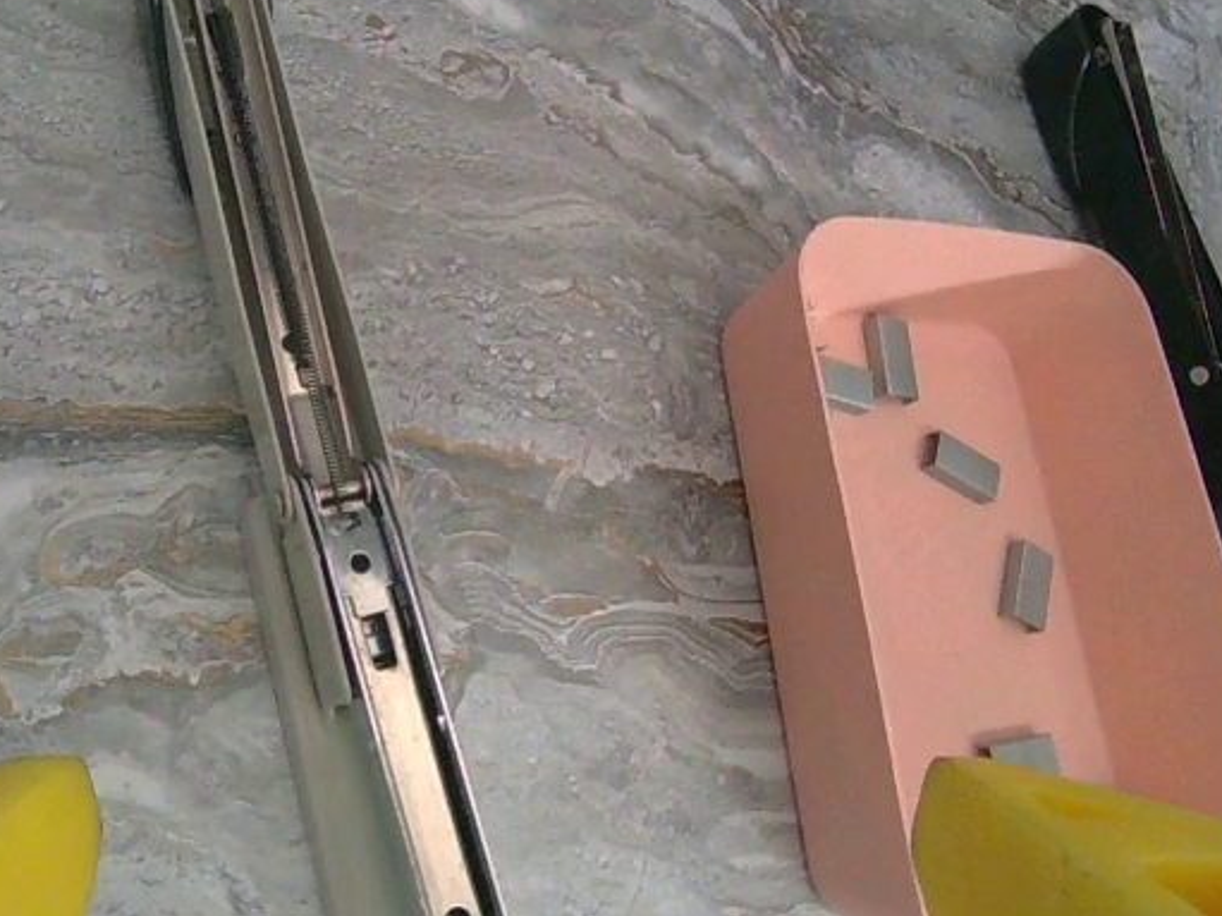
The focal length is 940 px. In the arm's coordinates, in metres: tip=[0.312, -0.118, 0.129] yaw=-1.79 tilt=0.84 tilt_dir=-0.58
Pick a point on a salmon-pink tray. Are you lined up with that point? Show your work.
Salmon-pink tray: pixel (792, 603)
Where the gripper would land, going straight down: (309, 796)
Error right in the picture ≈ 0.117 m
Error up in the picture ≈ 0.046 m
Picture right, in the arm's axes = (cos(yaw), sin(yaw)) = (cos(-1.79), sin(-1.79)) = (-0.217, -0.976)
Picture up, in the arm's axes = (-sin(yaw), cos(yaw)) = (0.976, -0.217)
Move = error right × picture right + error up × picture up = 0.117 × (-0.217, -0.976) + 0.046 × (0.976, -0.217) = (0.020, -0.124) m
Goal = tip + move = (0.312, -0.118) + (0.020, -0.124) = (0.332, -0.242) m
Distance to move = √(0.020² + (-0.124)²) = 0.126 m
Lined up (within 0.02 m)? 0.126 ≥ 0.02, so no
